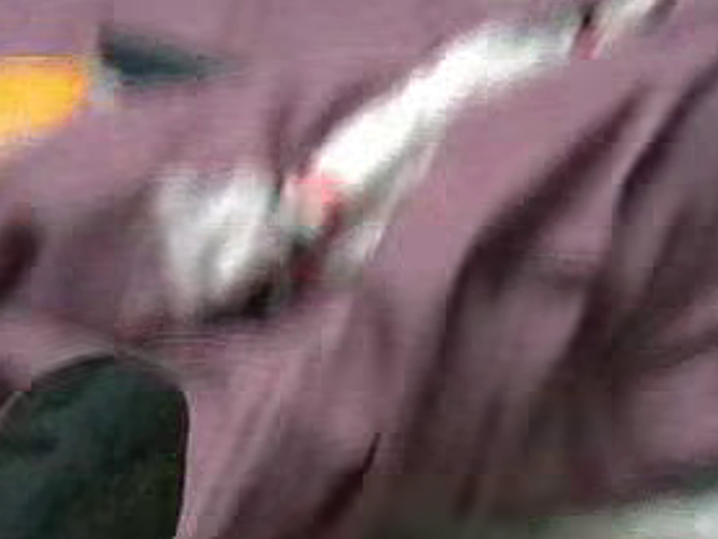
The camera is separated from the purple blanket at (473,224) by 26.9 centimetres.
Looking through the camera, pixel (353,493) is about 26.1 centimetres away.
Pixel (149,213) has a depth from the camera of 34.0 centimetres.
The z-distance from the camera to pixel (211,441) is 28.1 centimetres.
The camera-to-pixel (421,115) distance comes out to 37.6 centimetres.
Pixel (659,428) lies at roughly 31.6 centimetres from the camera.
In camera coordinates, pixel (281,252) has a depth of 34.7 centimetres.
